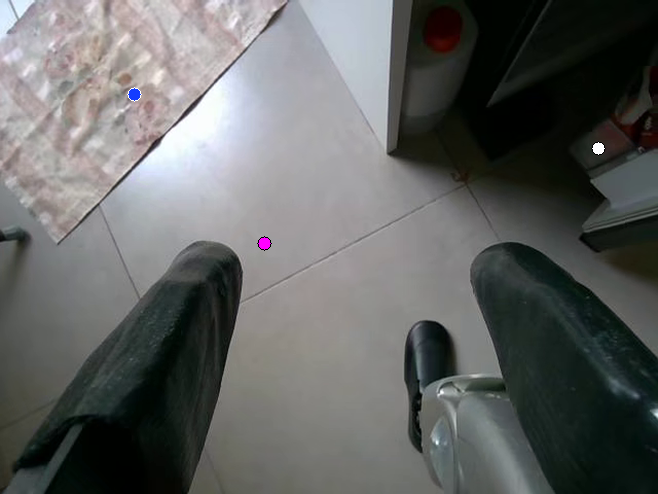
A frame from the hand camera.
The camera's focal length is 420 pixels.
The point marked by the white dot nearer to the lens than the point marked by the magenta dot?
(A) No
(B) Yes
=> (B)
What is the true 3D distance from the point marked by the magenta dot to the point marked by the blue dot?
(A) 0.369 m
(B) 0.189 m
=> (A)
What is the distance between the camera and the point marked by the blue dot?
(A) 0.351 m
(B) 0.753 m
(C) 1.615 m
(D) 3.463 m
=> (B)
